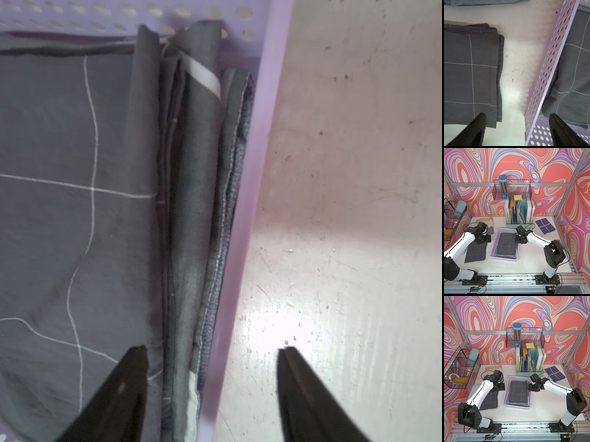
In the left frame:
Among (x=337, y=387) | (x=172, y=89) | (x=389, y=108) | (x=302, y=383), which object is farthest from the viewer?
(x=337, y=387)

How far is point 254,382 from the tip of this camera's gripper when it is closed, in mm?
104

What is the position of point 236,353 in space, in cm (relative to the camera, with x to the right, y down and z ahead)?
(1.0, 8.9, 17.9)

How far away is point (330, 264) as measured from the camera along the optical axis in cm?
15.6

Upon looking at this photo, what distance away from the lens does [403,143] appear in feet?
0.46

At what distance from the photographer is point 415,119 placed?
0.14 m

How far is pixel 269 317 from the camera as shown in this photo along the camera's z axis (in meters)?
0.17

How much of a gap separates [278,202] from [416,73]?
0.317ft

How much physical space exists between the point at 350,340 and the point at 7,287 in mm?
215

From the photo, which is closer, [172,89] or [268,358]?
[172,89]

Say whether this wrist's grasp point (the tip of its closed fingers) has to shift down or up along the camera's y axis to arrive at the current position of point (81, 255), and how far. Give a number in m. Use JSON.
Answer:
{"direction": "up", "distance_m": 0.033}

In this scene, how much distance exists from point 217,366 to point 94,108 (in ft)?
0.42

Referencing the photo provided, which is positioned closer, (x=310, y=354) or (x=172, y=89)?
(x=172, y=89)

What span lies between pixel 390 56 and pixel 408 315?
139mm

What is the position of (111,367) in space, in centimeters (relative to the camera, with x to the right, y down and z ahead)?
(-6.3, 7.8, 14.1)

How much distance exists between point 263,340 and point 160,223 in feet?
0.36

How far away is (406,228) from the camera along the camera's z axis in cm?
14.4

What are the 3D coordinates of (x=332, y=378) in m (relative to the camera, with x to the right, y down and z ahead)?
(0.074, 0.098, 0.165)

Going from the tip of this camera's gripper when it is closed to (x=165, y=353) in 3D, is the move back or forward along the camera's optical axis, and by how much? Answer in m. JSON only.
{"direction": "forward", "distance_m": 0.039}

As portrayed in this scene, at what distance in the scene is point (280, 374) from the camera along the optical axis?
0.297 feet

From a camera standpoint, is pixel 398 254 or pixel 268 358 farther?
pixel 268 358

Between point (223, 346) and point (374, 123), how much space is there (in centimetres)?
13.8

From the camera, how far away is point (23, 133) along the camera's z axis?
139 millimetres

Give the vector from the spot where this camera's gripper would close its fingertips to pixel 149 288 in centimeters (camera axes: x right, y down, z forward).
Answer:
(-3.6, -1.9, 2.9)

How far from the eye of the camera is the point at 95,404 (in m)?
0.07

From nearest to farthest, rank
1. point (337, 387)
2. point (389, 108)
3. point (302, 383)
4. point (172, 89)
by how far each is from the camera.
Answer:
point (302, 383)
point (172, 89)
point (389, 108)
point (337, 387)

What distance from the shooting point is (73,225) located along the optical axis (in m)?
0.13
